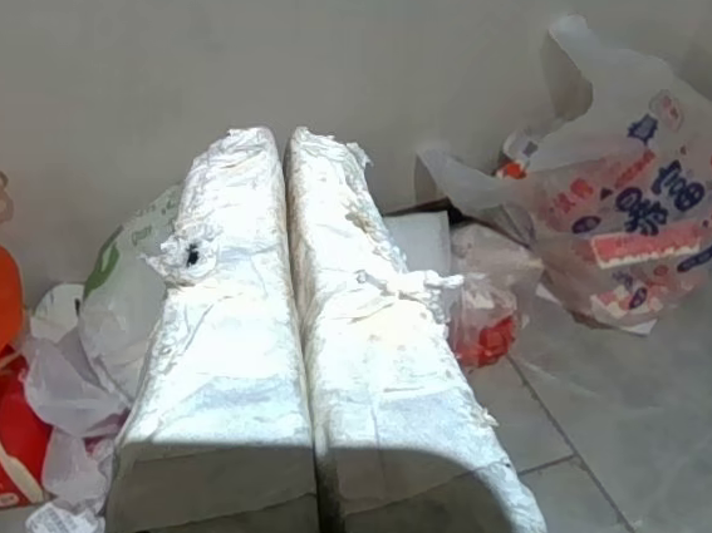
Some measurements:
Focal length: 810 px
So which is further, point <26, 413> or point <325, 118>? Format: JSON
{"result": "point <325, 118>"}
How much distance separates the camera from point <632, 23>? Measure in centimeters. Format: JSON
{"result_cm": 107.0}
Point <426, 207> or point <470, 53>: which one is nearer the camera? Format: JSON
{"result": "point <470, 53>"}
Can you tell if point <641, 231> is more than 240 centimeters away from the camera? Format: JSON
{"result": false}
